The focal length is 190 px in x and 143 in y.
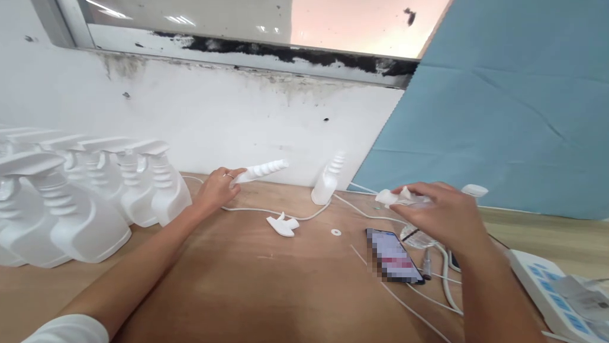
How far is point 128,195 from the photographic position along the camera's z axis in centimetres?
31.6

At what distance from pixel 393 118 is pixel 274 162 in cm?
38.7

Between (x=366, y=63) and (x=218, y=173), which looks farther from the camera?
(x=366, y=63)

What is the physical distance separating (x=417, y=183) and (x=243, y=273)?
1.159 feet

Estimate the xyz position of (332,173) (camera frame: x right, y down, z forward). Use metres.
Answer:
(0.072, 0.009, 0.546)

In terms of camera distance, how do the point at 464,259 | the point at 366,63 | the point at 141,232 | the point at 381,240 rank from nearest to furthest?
1. the point at 464,259
2. the point at 141,232
3. the point at 381,240
4. the point at 366,63

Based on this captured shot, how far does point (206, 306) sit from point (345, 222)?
0.393m

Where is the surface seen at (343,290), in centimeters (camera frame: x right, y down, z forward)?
(7.0, 28.6, 33.4)

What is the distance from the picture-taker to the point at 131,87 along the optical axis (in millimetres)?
464

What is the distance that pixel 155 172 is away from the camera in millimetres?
305

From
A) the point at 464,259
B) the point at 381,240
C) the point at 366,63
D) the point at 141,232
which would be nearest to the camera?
the point at 464,259

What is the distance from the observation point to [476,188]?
418mm

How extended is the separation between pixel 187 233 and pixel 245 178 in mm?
200

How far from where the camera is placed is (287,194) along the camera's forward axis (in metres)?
0.613

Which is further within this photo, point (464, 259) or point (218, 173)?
point (218, 173)

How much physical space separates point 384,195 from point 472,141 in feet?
1.449

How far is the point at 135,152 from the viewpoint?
25.3 cm

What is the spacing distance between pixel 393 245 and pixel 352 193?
286mm

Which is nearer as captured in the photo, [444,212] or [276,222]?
[444,212]

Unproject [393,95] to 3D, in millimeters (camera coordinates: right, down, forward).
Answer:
(217, -251, 549)

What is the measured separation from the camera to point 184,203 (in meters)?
0.378

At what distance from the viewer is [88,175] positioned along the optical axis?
0.289 metres

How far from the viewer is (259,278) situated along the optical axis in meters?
0.314
